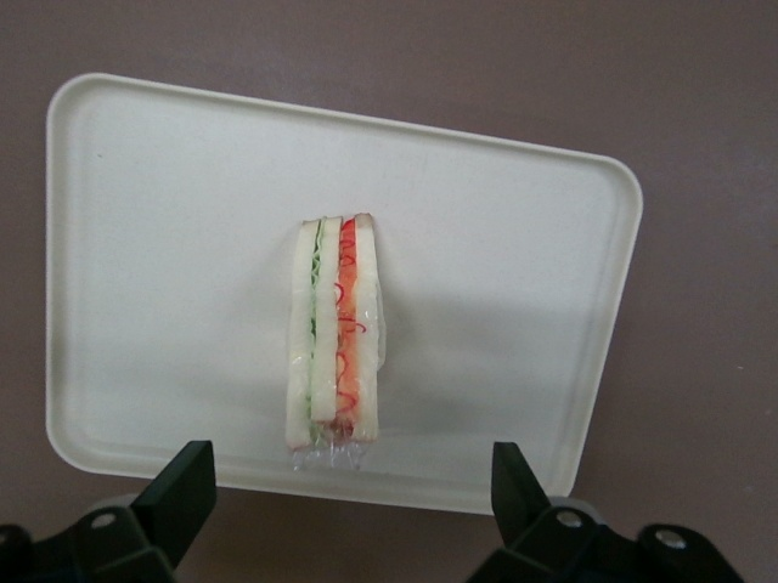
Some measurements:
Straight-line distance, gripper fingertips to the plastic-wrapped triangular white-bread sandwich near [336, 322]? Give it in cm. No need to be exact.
Around 11 cm

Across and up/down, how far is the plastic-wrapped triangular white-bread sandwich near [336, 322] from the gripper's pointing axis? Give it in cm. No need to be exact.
2 cm to the left, 2 cm up

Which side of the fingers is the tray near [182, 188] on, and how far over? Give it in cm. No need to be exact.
12 cm to the left

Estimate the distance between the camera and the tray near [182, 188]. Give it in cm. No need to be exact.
Around 30 cm

